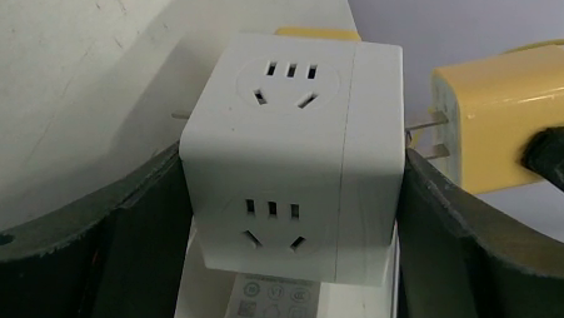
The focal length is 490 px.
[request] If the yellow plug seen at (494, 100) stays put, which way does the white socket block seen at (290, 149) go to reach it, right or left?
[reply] right
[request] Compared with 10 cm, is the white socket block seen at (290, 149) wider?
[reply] No
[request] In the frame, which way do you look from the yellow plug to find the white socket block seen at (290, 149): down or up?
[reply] down
